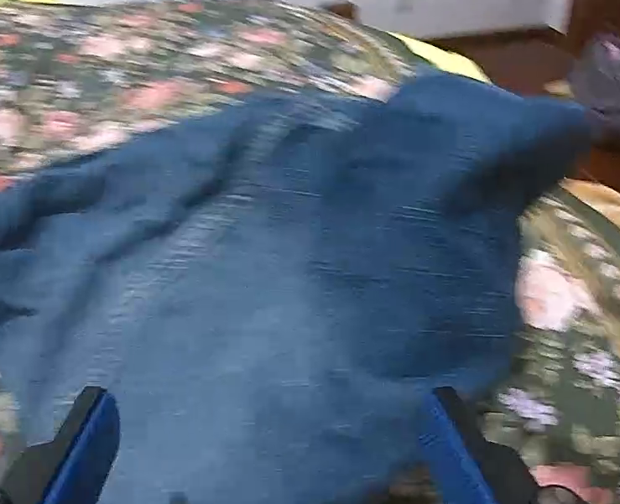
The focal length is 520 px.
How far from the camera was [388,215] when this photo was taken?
170 mm

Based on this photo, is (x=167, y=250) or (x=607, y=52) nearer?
(x=167, y=250)

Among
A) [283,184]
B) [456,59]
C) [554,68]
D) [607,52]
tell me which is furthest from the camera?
[554,68]

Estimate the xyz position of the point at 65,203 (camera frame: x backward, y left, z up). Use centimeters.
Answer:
(-24.6, 12.6, 2.6)

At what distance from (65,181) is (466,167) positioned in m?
0.197

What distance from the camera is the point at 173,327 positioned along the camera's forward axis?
0.684 feet

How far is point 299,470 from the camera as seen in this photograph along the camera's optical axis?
0.165 m

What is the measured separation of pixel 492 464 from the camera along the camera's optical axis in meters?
0.082

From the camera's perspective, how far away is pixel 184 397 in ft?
0.622

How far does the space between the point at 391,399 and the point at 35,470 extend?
0.119m

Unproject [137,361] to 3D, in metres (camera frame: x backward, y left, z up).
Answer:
(-0.204, 0.072, -0.046)

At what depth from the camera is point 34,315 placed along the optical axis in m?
0.236

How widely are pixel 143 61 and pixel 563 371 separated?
0.568 meters

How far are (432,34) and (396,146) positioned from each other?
192.7cm

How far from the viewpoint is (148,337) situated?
20.9 cm

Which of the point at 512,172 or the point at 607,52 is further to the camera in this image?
the point at 607,52

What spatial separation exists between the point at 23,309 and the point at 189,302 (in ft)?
0.342

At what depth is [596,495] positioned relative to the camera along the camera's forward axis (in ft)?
0.665

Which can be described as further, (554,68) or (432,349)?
(554,68)

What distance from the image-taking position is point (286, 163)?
232 millimetres

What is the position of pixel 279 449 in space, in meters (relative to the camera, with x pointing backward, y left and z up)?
(-0.168, 0.010, -0.068)

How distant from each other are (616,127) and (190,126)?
1.504 metres

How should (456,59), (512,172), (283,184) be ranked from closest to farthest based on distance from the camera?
1. (512,172)
2. (283,184)
3. (456,59)
